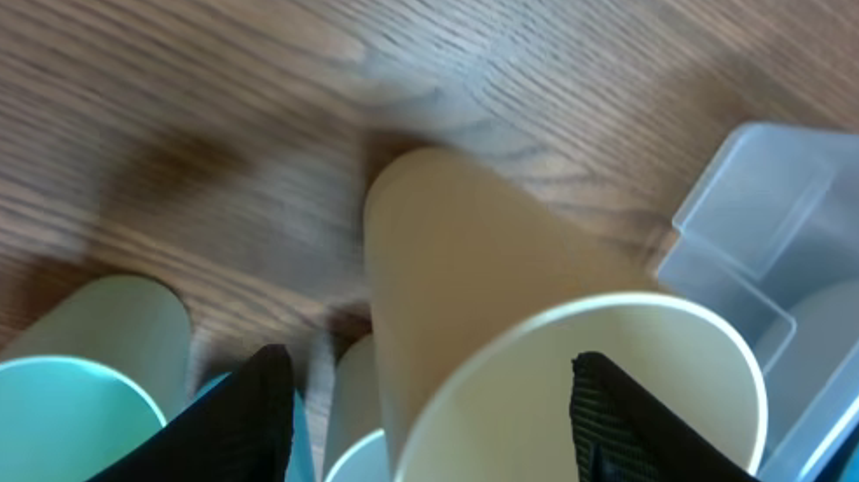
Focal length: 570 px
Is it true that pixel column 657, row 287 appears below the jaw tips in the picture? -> no
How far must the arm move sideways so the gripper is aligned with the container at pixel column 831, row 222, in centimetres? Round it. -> right by 22
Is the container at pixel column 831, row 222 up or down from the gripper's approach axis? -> down
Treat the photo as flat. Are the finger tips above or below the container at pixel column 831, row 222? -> below
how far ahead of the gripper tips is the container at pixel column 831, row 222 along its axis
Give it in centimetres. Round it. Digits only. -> 20
